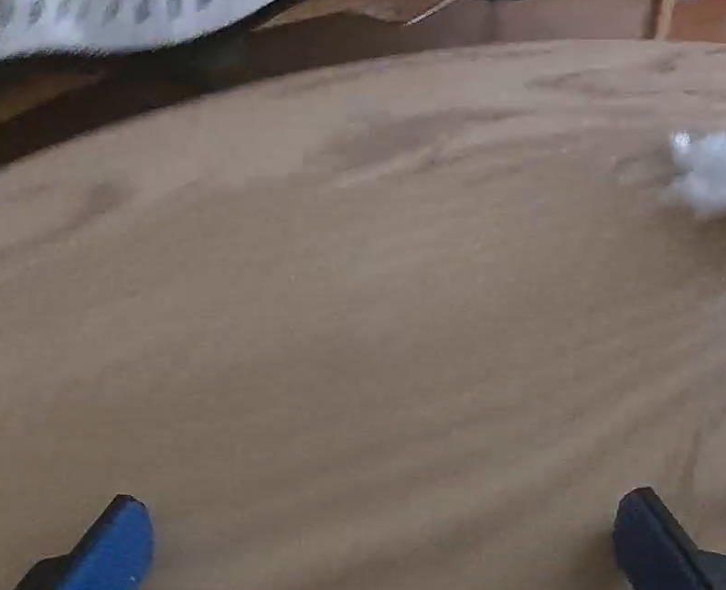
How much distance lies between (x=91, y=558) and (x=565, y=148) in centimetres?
18.9

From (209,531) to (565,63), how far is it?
0.232 meters

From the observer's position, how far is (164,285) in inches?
6.11

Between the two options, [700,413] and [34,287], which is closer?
[700,413]

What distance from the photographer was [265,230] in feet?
0.546

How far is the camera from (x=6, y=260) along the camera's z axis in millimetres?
166

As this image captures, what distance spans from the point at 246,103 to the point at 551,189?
12.0 centimetres

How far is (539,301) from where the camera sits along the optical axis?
5.80 inches

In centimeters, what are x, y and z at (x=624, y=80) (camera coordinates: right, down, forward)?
(11.7, -10.0, 22.2)

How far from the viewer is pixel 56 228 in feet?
0.570

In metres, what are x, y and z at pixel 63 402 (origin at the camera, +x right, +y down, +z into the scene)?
(-0.080, 0.027, 0.133)

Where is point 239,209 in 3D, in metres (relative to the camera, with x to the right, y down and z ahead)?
(-0.039, -0.027, 0.173)

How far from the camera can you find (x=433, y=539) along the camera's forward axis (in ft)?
0.360

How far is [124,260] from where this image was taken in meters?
0.162

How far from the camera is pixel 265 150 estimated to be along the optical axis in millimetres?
191

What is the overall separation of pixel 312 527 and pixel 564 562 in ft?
0.181

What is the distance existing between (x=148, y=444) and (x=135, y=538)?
2.8 centimetres

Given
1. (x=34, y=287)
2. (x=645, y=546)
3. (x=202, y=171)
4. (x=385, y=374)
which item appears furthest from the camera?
(x=202, y=171)

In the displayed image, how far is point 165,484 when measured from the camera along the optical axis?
11.9 cm

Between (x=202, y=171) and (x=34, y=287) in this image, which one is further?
(x=202, y=171)

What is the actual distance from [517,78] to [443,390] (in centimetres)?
15.0

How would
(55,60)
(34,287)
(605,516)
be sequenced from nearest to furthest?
(605,516)
(34,287)
(55,60)

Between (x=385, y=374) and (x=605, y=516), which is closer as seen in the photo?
(x=605, y=516)
